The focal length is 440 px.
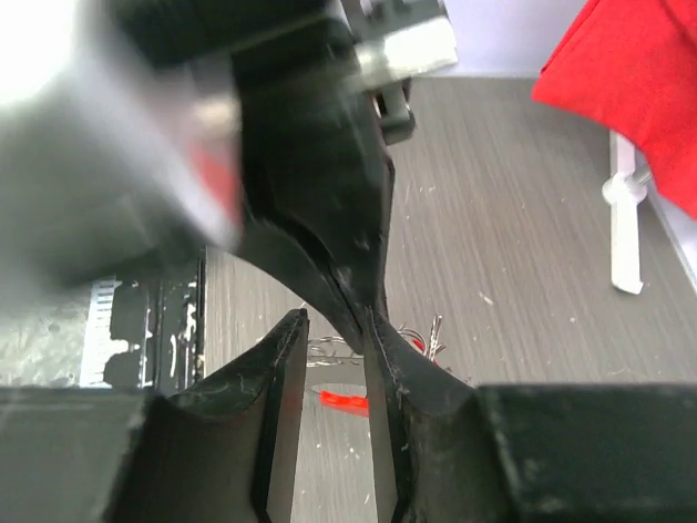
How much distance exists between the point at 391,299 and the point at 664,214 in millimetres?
479

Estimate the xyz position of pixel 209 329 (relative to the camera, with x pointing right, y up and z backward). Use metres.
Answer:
(-0.171, -0.084, -0.532)

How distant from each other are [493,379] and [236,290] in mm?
345

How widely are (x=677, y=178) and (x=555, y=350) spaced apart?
0.875 feet

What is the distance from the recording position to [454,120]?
0.738 m

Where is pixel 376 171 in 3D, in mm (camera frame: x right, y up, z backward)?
(6, 20, -98)

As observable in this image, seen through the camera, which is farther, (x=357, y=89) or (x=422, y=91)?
(x=422, y=91)

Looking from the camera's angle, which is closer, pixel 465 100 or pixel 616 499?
pixel 616 499

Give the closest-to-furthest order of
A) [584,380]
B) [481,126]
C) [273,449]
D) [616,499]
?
[616,499], [273,449], [584,380], [481,126]

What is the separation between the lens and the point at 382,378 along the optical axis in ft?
0.288

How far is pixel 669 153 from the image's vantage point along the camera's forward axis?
1.832ft

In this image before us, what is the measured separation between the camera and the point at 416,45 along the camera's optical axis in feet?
0.268

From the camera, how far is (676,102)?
52.7 cm

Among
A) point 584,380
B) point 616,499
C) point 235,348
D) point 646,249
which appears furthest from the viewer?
point 646,249

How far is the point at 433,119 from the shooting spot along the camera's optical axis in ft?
2.406

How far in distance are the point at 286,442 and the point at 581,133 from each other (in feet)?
2.717

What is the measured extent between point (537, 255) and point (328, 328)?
328 mm

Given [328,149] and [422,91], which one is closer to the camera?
[328,149]

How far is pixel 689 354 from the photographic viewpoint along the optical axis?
59.4 centimetres

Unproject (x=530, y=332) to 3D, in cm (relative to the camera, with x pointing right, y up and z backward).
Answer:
(24.2, -9.6, -58.2)

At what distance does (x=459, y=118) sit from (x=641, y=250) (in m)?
0.352

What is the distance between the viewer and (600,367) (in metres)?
0.571

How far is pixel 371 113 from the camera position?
9.1cm
